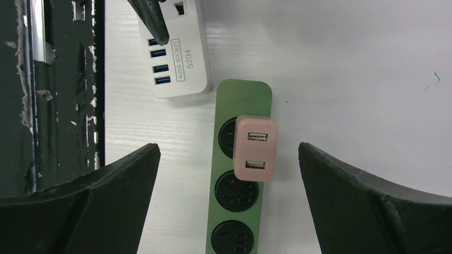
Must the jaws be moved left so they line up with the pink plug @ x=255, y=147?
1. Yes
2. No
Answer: 2
